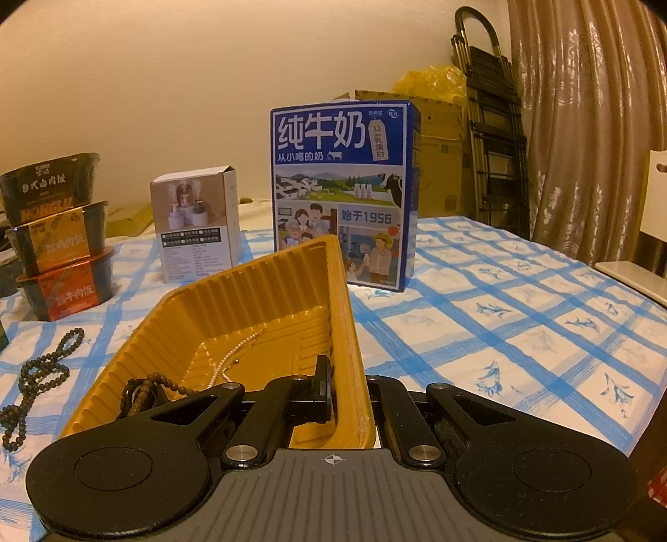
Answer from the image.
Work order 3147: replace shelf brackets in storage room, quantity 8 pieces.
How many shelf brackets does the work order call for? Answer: The work order calls for 8 pieces.
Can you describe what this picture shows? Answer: A black gripper reaches toward a yellow-orange bin holding strings of beads, on a table with a blue and white cloth, with boxes, stacked tubs, a folded ladder and a curtain around it.
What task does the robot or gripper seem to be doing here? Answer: Handling beaded jewellery in a bin
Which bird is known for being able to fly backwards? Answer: The hummingbird
Is the separation between pixel (262, 280) and the camera under 60 centimetres? Answer: Yes.
what is distance between the tray at (250, 300) and pixel (261, 174)
Answer in centimeters. Answer: Around 105.5 centimetres.
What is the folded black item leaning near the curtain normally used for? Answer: It is a ladder, used for climbing up to reach high places.
Looking at this photo, what's the depth of the tray at (250, 300) (centimeters)? Answer: Around 33.0 centimetres.
